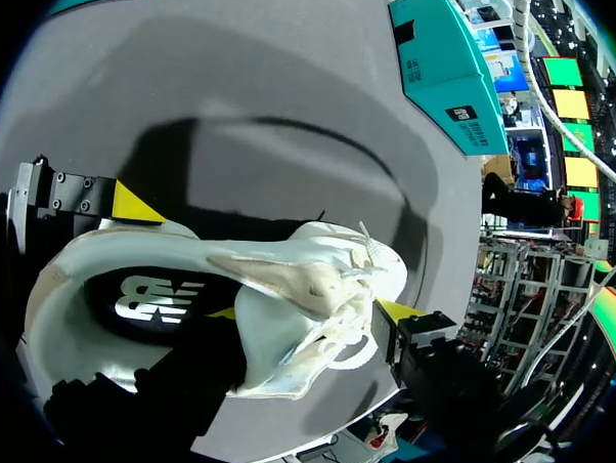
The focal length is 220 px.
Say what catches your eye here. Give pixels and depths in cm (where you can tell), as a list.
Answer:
- insole (155, 299): 10.2 cm
- raised tongue (294, 279)

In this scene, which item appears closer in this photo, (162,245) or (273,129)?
(162,245)

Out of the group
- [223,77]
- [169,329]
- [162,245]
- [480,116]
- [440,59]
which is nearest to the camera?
[162,245]

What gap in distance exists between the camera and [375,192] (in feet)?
0.83

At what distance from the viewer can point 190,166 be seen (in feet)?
0.46

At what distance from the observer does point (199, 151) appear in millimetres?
143

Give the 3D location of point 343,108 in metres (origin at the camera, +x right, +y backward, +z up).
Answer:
(0.039, -0.214, 0.138)

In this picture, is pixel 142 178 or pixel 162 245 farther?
pixel 142 178

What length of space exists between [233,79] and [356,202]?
17.9cm

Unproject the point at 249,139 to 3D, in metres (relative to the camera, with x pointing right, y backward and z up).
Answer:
(-0.049, -0.163, 0.075)

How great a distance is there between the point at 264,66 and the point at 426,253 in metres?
0.37

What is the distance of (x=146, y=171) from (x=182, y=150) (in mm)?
32

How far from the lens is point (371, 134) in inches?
9.54

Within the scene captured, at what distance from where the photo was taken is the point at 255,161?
16.9 cm

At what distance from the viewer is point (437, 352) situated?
0.213ft

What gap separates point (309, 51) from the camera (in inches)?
7.12

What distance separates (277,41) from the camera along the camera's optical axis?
159 mm

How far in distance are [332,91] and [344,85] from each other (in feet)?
0.08
